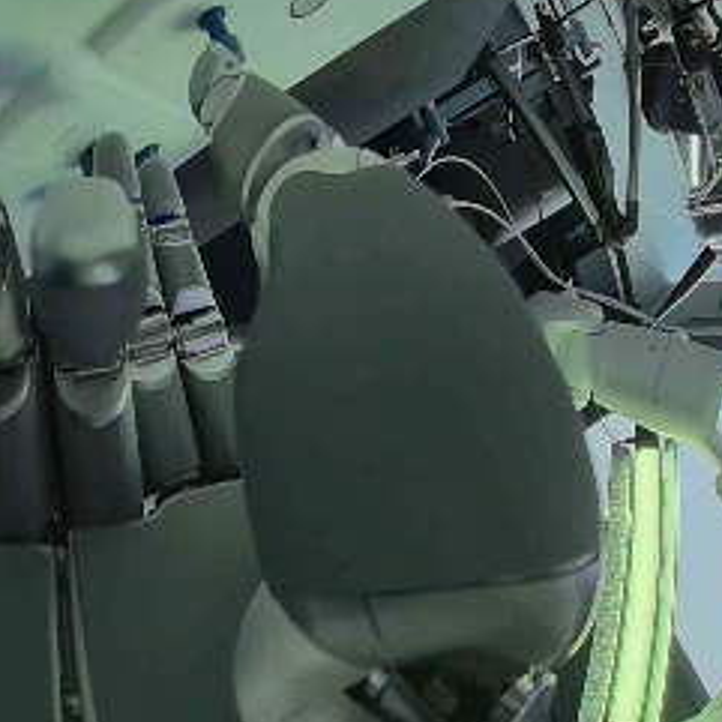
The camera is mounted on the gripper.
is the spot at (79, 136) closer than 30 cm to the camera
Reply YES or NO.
YES.

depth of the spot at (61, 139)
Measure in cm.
About 13.4 cm.

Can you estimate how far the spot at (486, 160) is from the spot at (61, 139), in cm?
About 157.3 cm.

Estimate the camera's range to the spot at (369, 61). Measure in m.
About 0.304 m.

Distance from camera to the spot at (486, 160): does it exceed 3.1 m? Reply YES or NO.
NO.

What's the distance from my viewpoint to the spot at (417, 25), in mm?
About 285 mm.

